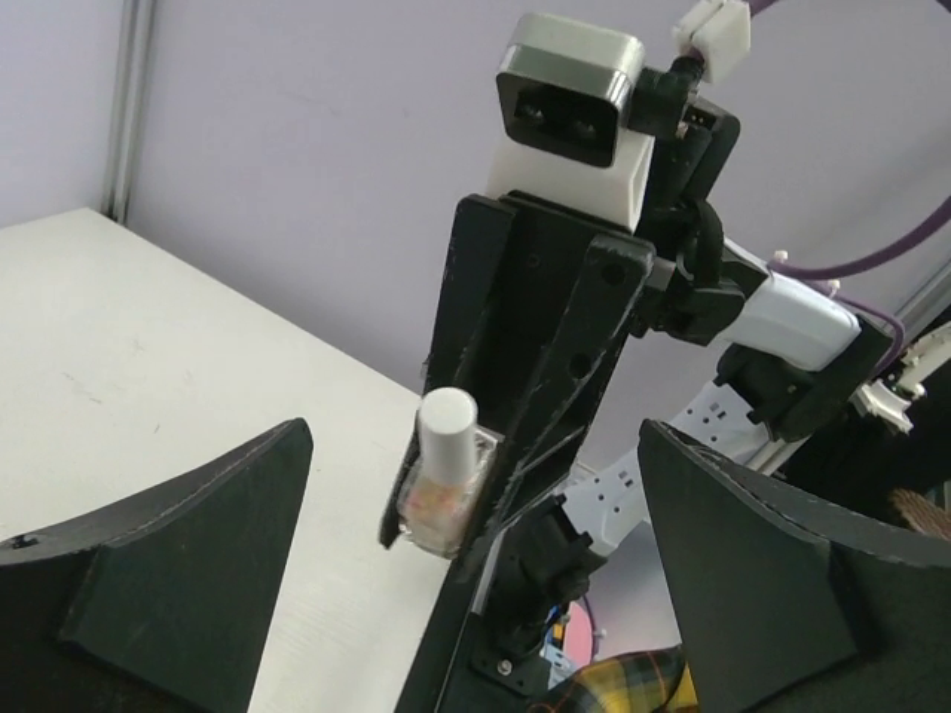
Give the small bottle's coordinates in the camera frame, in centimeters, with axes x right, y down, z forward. (-1.2, 3.7, 17.5)
